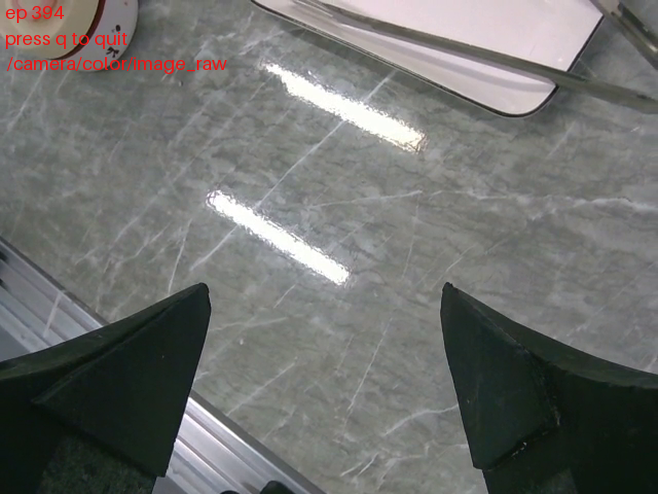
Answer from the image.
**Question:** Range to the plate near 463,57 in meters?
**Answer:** 0.258 m.

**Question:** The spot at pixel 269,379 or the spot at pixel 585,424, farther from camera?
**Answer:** The spot at pixel 269,379.

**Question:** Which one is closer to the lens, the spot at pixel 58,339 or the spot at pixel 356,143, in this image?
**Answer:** The spot at pixel 356,143.

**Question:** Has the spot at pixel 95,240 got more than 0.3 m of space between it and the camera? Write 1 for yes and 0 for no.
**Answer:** 1

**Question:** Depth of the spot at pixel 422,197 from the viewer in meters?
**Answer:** 0.306 m.

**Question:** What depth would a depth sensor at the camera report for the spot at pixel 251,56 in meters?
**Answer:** 0.348 m.

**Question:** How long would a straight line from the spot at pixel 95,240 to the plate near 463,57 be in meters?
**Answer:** 0.391 m.

